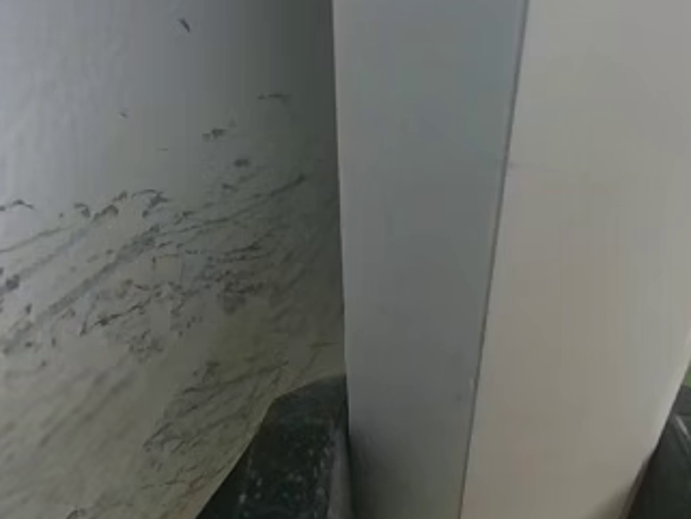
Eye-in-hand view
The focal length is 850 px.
* **the strip at (580, 248) camera depth:** 6.0 centimetres
* **depth to the spot at (134, 89):** 7.8 centimetres
* **the spot at (22, 69) z-depth:** 6.9 centimetres
* **the spot at (63, 115) distance from lens:** 7.3 centimetres
* **depth reading for the spot at (356, 134):** 6.1 centimetres
* **foreground pick, the spot at (605, 240) vs the spot at (173, 268):** the spot at (605, 240)
* **the spot at (457, 309) z distance from camera:** 6.4 centimetres
* **dist the spot at (22, 69) to the strip at (580, 248):** 4.5 centimetres
